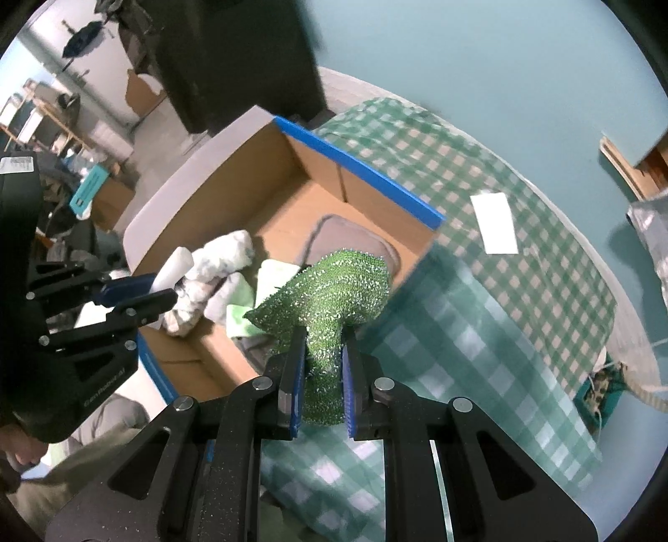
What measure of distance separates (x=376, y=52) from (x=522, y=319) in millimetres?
899

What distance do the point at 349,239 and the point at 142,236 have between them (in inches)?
15.06

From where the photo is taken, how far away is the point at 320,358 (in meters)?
0.100

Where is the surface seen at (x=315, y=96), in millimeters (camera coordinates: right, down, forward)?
(-35, -779, 965)

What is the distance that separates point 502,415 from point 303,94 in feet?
3.928

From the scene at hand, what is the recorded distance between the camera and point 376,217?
29.5 centimetres

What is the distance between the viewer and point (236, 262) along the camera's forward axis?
0.970 feet

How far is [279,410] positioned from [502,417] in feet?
1.041

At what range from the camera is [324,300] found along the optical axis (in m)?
0.112

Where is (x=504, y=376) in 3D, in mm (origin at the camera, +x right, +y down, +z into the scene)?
(221, 131, 238)

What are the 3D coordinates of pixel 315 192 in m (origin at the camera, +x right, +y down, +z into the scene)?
(-0.012, -0.106, 0.345)

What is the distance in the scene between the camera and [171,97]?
67.0cm

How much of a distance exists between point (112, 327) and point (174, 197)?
1.216ft

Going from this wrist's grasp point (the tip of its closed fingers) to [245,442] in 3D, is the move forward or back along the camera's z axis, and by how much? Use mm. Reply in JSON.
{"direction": "back", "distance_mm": 78}

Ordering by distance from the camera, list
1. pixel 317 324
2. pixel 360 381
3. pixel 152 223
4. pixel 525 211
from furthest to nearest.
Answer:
1. pixel 525 211
2. pixel 152 223
3. pixel 317 324
4. pixel 360 381

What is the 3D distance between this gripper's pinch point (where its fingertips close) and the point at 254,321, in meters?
0.038

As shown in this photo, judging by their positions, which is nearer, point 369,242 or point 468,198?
point 369,242

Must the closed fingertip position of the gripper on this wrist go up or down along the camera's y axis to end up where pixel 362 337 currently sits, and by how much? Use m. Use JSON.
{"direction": "down", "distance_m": 0.040}

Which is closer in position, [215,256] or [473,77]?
[215,256]

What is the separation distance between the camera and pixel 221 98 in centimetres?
68.8

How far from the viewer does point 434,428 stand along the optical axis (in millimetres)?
61

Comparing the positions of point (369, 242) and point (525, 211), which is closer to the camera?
point (369, 242)

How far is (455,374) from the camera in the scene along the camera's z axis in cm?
25.4

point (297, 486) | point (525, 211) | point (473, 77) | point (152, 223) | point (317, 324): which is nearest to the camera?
point (317, 324)

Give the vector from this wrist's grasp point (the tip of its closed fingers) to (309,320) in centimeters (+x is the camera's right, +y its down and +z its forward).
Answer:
(-0.8, -1.4, -1.5)

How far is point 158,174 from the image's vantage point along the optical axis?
4.800 ft

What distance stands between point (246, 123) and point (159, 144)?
179.0cm
